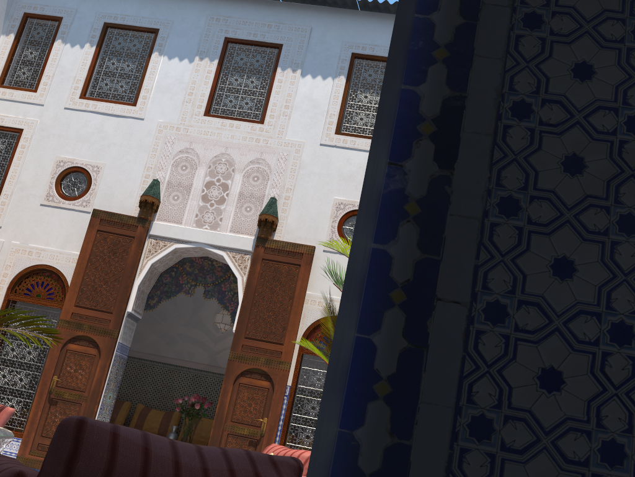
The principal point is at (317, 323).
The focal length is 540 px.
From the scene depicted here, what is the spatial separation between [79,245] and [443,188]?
5.69 meters

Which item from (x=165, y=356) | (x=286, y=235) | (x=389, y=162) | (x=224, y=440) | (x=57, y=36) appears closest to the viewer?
(x=389, y=162)

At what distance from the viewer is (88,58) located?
5891mm

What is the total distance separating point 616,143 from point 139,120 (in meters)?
6.10

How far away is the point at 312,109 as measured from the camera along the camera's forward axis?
5.58m

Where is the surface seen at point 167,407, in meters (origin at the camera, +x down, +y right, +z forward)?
(1.11, -2.02, 7.28)

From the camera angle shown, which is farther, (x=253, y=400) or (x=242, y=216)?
(x=242, y=216)

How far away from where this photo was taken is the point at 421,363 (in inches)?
10.5

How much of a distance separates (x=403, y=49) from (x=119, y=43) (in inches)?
322

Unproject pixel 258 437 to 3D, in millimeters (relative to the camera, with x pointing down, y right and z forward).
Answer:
(994, -521, 4780)

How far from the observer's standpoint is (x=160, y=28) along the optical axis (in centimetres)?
592

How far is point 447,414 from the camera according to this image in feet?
0.85

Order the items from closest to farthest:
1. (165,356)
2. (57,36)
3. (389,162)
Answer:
(389,162)
(57,36)
(165,356)

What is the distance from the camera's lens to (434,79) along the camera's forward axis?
0.30 metres

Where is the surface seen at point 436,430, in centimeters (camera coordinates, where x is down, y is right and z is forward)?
(5, 6, 26)

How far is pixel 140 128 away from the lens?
565 cm

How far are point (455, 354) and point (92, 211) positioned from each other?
5656mm

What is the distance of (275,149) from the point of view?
5.49 metres

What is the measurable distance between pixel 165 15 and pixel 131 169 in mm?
1870

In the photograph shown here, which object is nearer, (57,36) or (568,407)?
(568,407)

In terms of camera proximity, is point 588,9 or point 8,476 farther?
point 8,476

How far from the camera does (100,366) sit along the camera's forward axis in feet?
16.4

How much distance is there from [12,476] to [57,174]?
5.27m
